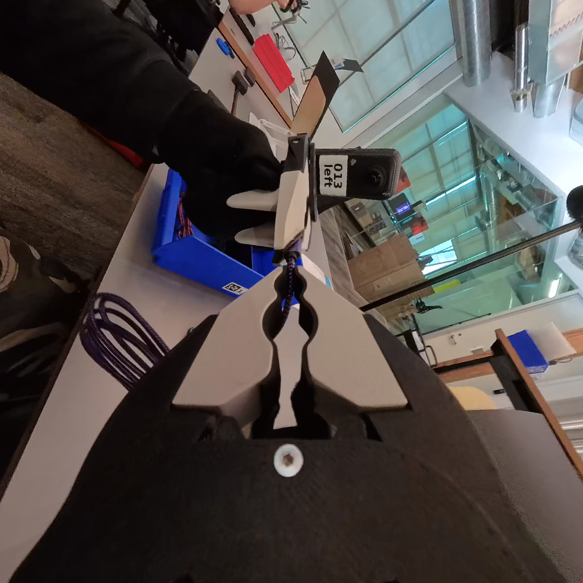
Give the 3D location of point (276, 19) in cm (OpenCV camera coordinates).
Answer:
(-21.6, -382.9, 344.4)

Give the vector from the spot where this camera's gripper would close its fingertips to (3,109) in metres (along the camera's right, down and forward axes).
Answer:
(-1.102, -0.682, 0.782)

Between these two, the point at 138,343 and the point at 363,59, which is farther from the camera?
the point at 363,59

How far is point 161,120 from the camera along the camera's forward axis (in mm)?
218

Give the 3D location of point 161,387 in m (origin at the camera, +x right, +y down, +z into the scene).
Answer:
(-0.036, 0.026, 0.067)

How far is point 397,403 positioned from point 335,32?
17.865 feet

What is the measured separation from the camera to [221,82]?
0.978 m

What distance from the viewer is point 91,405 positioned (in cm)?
25.0

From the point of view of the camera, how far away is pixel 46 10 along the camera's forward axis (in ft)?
0.600

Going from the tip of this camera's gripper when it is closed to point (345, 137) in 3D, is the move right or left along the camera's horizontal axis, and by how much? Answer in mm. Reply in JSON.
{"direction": "right", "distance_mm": 1079}

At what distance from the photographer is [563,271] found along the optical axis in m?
3.264

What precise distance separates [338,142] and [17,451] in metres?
5.800

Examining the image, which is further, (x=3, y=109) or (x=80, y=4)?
(x=3, y=109)

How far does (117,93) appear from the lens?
20.9cm

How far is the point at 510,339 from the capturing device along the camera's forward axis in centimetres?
147.3

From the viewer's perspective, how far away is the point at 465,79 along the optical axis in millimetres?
3859

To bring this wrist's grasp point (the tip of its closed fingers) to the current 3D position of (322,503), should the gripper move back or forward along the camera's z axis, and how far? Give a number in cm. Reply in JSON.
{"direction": "back", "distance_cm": 10.9}

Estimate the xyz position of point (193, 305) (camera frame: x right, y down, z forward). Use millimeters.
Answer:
(-161, 23, 401)

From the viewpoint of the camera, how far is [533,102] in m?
2.973

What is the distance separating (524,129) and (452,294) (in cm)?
245.5

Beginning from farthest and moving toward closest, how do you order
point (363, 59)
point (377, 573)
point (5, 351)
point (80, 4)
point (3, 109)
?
point (363, 59)
point (3, 109)
point (5, 351)
point (80, 4)
point (377, 573)

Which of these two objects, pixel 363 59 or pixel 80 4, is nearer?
pixel 80 4

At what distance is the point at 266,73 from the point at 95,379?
1940mm

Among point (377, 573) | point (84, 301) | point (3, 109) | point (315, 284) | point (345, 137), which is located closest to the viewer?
point (377, 573)

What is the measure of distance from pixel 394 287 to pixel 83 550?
13.536 ft

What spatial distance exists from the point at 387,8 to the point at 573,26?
8.060ft

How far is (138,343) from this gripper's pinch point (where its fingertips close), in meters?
0.210
